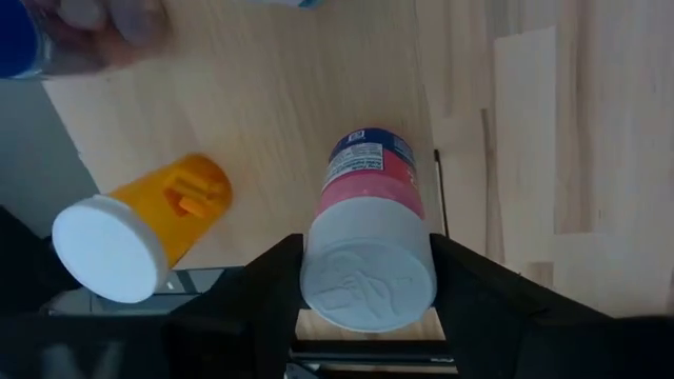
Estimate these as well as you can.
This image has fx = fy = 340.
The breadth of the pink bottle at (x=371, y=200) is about 3.5 centimeters.
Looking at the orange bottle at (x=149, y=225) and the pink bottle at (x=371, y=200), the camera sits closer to the pink bottle.
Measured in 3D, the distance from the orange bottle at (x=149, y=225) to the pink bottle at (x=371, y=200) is 8.7 centimeters.
